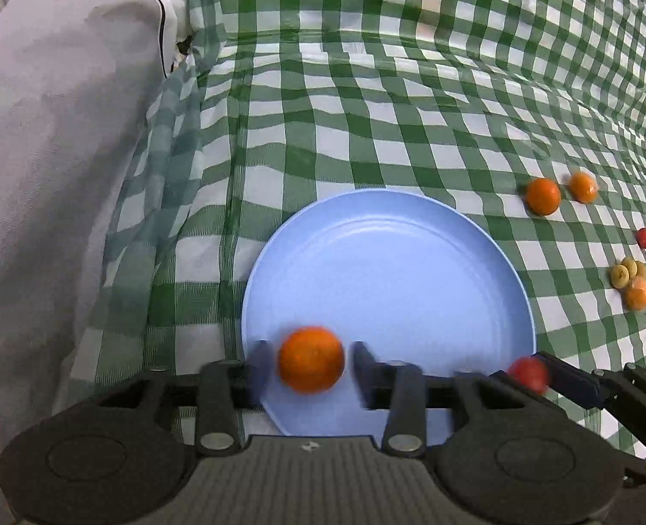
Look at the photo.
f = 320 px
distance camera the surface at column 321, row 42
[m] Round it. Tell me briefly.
It's roughly 0.38 m from the lens.
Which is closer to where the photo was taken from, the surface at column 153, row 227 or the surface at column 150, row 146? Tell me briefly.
The surface at column 153, row 227 is closest.
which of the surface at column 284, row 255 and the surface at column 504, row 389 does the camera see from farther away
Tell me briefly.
The surface at column 284, row 255 is more distant.
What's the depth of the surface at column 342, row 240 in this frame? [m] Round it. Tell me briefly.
Looks like 0.22 m.
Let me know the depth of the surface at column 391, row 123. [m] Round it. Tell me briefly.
0.30 m, roughly.
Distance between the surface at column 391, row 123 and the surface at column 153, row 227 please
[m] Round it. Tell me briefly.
About 0.24 m, straight-line.
